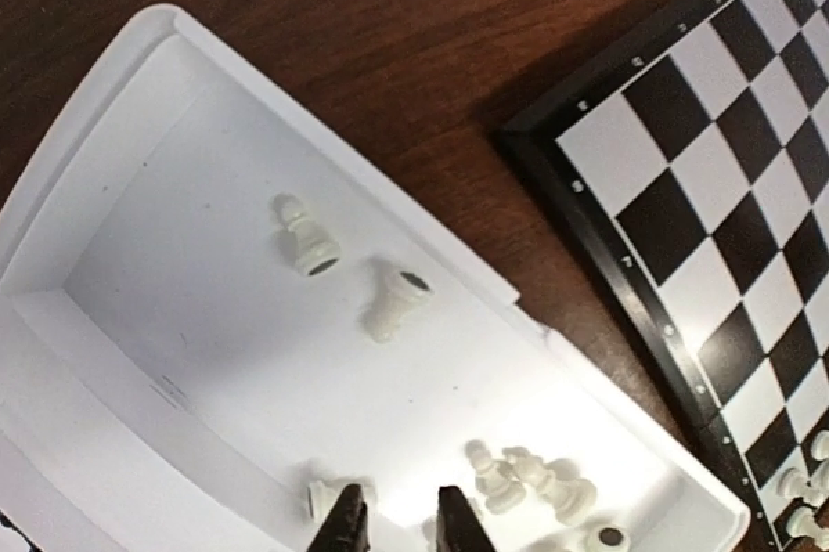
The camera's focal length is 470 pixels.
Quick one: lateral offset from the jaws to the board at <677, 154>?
right: 9.9 centimeters
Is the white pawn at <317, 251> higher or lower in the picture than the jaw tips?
higher
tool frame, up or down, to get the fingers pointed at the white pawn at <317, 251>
up
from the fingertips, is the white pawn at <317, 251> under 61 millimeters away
no
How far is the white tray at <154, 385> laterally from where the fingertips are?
left: 8.9 centimeters
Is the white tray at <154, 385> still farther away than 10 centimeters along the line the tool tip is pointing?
no
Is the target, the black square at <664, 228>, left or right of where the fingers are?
right
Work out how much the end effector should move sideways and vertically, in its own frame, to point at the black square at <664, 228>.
right: 9.2 centimeters, up: 3.7 centimeters
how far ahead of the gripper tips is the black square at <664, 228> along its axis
approximately 7.7 centimeters
